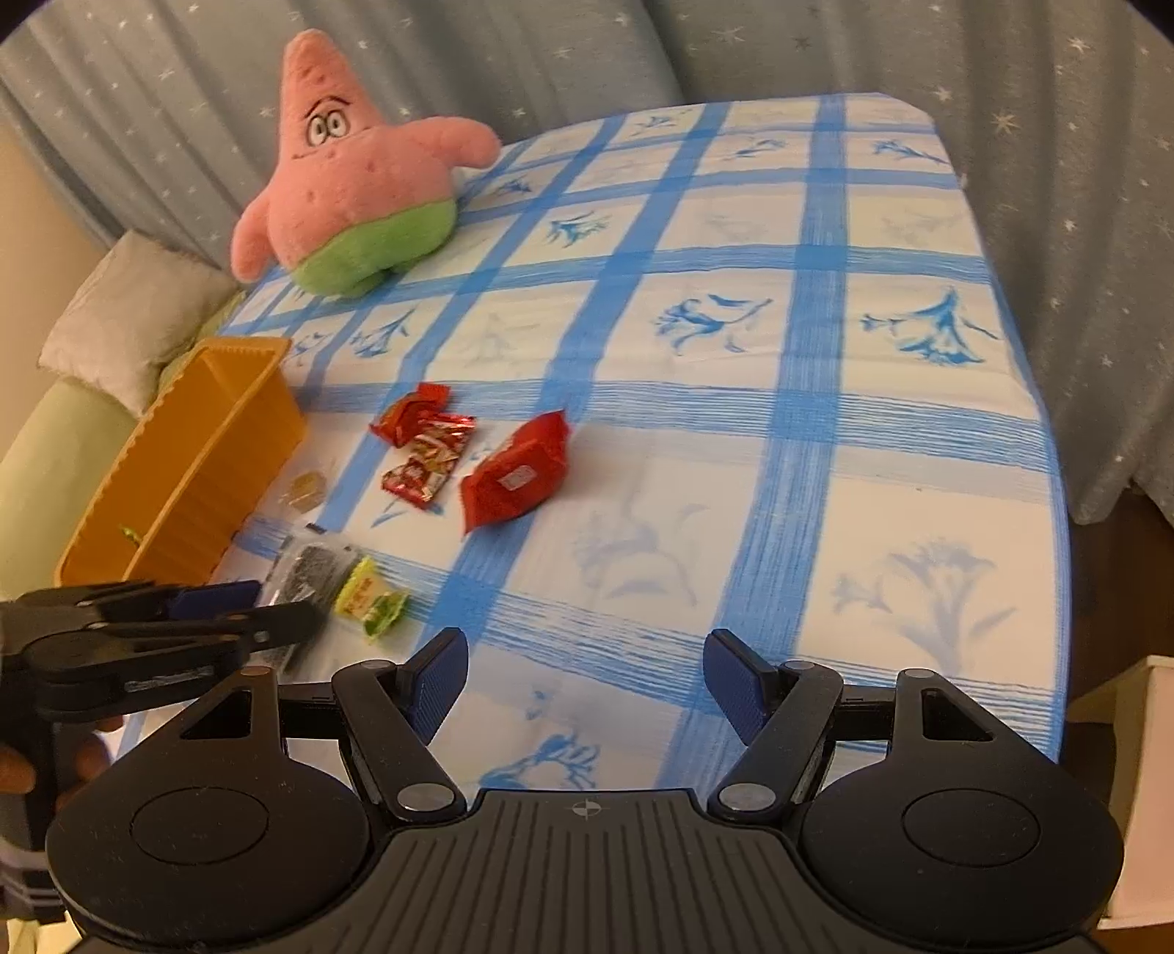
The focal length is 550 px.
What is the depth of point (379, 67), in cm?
52.2
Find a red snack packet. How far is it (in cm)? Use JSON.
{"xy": [523, 472], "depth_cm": 22.1}
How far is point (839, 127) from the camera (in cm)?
34.1
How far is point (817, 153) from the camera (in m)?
0.322
